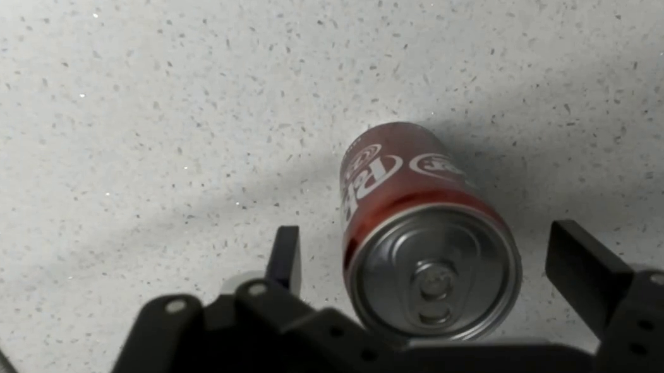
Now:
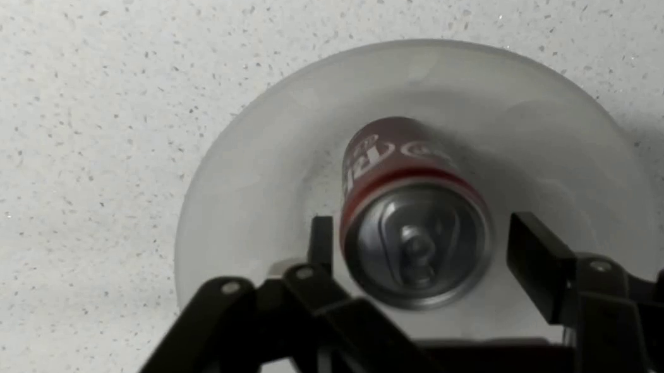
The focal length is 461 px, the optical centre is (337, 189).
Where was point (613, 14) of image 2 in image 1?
out of view
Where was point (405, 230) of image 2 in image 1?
moved
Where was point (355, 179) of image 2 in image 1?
moved
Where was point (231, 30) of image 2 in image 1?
out of view
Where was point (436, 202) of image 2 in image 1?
moved
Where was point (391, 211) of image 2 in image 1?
moved
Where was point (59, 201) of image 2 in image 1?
out of view
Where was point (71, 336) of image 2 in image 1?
[143, 7]
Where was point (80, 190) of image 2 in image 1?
out of view
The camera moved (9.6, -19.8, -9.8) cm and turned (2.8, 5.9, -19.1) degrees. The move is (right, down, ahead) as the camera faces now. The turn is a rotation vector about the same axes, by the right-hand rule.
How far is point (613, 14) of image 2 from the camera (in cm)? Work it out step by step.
Match in image 1: out of view, so can't triangulate
Depth ≈ 23.9 cm
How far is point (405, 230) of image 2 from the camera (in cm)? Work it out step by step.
Match in image 1: it moved, so can't triangulate
Depth ≈ 14.6 cm
